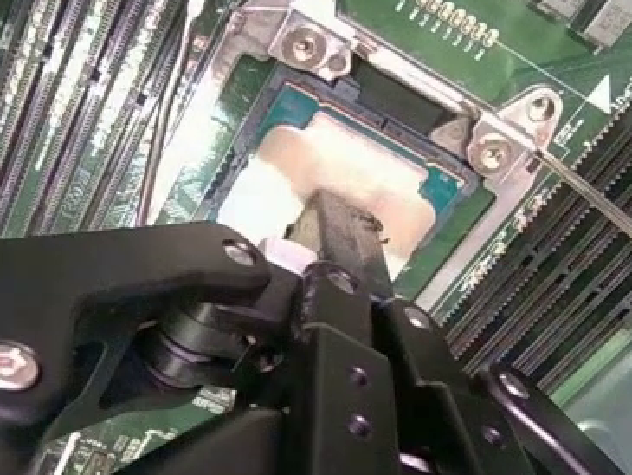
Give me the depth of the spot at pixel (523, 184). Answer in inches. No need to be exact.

6 inches

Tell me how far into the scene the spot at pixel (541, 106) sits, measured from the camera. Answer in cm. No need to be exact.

15 centimeters

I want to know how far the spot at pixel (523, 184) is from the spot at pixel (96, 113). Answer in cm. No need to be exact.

10 centimeters

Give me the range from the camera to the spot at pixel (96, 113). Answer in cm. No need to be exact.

15 centimeters

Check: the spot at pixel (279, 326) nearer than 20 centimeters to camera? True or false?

True

